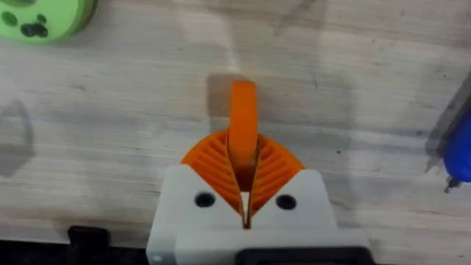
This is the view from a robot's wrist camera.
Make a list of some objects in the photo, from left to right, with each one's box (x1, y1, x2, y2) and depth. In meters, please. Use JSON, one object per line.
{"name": "green plastic disc", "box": [0, 0, 97, 43], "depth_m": 0.185}
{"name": "black plastic part", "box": [20, 23, 49, 38], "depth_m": 0.184}
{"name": "black plastic part", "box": [68, 226, 110, 265], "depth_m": 0.333}
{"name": "black plastic part", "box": [195, 192, 216, 208], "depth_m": 0.115}
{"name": "black plastic part", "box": [275, 194, 297, 210], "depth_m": 0.112}

